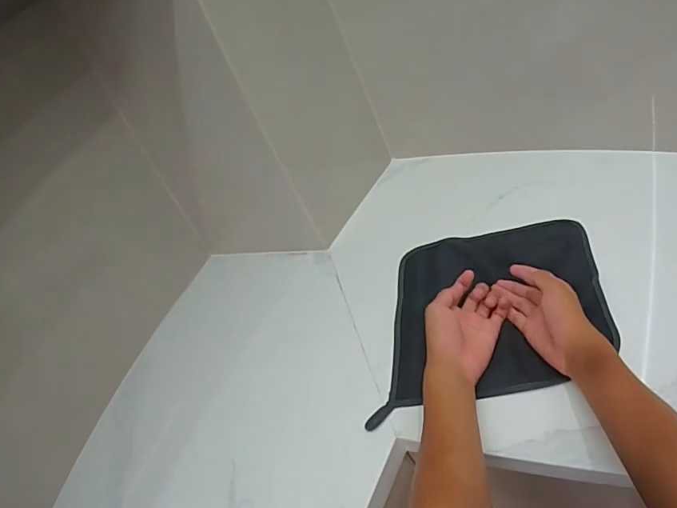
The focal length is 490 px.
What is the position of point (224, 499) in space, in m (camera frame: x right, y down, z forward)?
(-0.155, 0.292, 0.550)

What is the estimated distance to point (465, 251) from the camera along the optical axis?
692 millimetres

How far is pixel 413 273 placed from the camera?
2.314 feet

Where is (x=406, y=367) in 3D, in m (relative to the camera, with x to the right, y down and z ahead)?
(0.082, 0.137, 0.584)

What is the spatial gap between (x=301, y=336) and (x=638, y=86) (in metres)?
0.73

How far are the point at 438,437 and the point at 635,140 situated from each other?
64.4 cm

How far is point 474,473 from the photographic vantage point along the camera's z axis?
375mm

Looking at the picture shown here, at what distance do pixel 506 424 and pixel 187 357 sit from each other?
21.14 inches

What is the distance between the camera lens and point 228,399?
2.219 feet

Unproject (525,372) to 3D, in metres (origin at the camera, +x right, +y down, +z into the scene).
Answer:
(0.200, 0.126, 0.491)

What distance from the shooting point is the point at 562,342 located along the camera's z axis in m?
0.46

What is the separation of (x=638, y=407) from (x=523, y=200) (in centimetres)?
46.0

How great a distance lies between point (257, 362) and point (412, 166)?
482mm

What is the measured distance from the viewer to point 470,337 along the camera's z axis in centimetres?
52.7

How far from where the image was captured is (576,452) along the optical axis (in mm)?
409

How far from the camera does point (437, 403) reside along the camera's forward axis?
46.2cm

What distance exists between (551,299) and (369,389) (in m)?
0.24

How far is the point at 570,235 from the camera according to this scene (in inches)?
24.63
